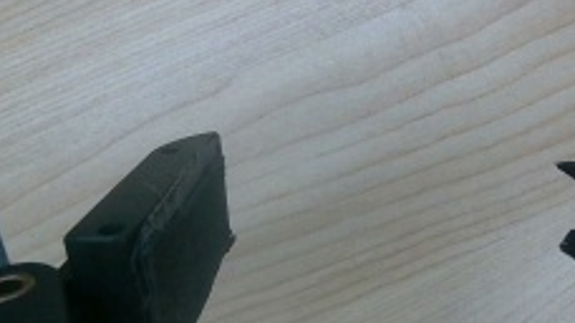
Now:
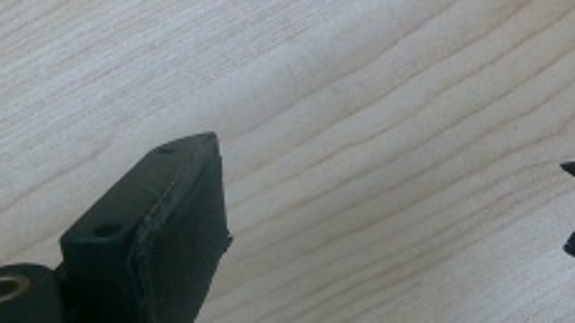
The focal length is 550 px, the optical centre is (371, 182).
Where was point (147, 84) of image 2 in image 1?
[270, 33]
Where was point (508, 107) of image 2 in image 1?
out of view
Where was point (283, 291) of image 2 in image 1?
[378, 231]
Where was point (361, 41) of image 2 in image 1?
[468, 13]
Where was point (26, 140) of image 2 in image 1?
[156, 72]
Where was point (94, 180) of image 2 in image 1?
[214, 113]
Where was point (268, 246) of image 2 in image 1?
[367, 188]
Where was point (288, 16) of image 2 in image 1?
out of view
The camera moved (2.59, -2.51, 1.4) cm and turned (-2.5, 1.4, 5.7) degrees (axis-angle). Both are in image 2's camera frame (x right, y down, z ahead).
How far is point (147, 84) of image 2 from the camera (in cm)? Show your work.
Match in image 1: (270, 33)
Lens distortion: small
Corrected for the turn = (270, 33) rotated by (2.5, -1.4, -5.7) degrees = (239, 18)
Shift in x = 239 - 147 = 92 px
Pixels from centre = 239 - 371 = -132 px
Depth = (focal length * move right - pixels from centre * move ahead) / shift = (550 * 2.59 - (-132) * 1.4) / 92 = (1424.5 - (-184.8)) / 92 = 1609.3 / 92 = 17.5 cm
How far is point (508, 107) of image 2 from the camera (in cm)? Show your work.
Match in image 1: out of view, so can't triangulate
Depth by eye ~ 17.3 cm
